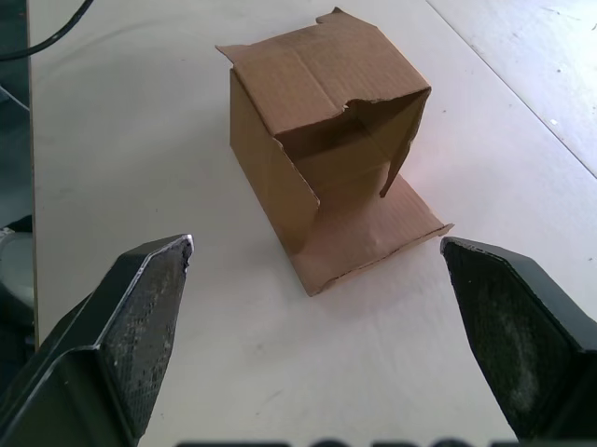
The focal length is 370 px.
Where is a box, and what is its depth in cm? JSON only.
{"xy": [328, 100], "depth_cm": 18.4}
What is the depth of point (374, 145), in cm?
24.4
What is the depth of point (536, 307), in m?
0.064
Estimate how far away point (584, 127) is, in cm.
27.2
